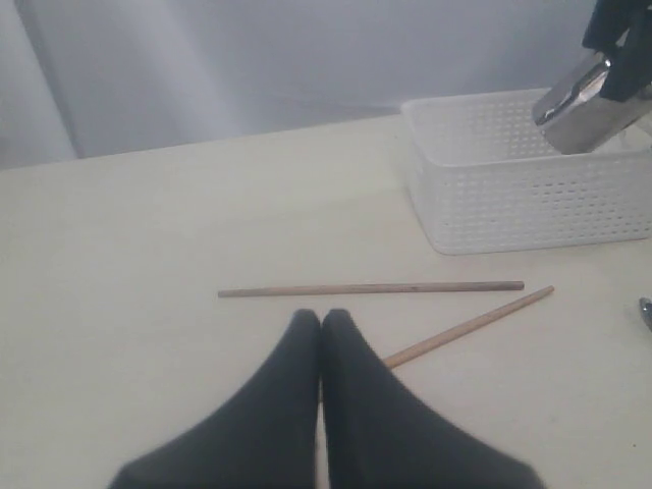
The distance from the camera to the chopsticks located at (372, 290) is 39.2 centimeters.
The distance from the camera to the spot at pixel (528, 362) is 33.0 centimeters.
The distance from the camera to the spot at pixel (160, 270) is 43.1 centimeters.
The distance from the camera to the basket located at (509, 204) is 38.7 centimeters.
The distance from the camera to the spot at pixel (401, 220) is 47.3 centimeters.
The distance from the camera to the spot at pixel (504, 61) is 73.7 centimeters.
